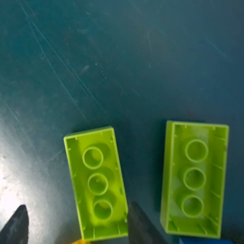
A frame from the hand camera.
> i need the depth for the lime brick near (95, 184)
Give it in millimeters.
122 millimeters
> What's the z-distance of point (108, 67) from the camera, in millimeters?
127 millimeters
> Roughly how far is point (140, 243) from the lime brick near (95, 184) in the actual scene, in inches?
1.8 inches
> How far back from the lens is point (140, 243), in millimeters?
85 millimeters
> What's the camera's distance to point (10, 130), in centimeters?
11.9 centimeters
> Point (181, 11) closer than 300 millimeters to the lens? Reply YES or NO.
YES
